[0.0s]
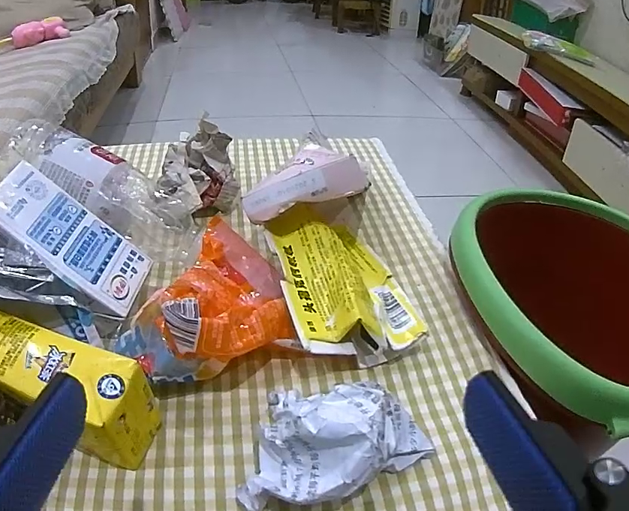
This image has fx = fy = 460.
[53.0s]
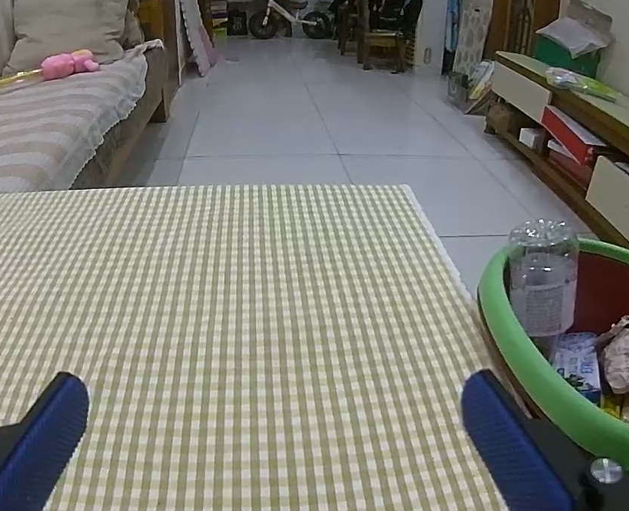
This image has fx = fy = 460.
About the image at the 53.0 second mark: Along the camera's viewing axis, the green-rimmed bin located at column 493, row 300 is 31.4cm out.
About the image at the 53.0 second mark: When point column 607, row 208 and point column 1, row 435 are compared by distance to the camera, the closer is point column 1, row 435.
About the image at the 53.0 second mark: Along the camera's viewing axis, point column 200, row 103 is 227.4cm out.
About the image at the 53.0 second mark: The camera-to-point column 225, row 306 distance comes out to 34.7cm.
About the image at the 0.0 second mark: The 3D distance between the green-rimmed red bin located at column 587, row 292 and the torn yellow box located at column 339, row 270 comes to 29.7cm.
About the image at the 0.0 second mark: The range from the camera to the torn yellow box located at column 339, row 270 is 28.7cm.
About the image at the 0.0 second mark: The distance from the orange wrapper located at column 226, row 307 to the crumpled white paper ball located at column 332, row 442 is 9.6cm.
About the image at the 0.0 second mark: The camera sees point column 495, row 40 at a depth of 166.9cm.
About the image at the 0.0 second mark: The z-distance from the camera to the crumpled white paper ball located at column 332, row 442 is 18.7cm.
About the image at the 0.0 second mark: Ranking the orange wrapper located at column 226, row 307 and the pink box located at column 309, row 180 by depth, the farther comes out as the pink box.
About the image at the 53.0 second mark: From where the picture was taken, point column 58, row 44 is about 134.8cm away.
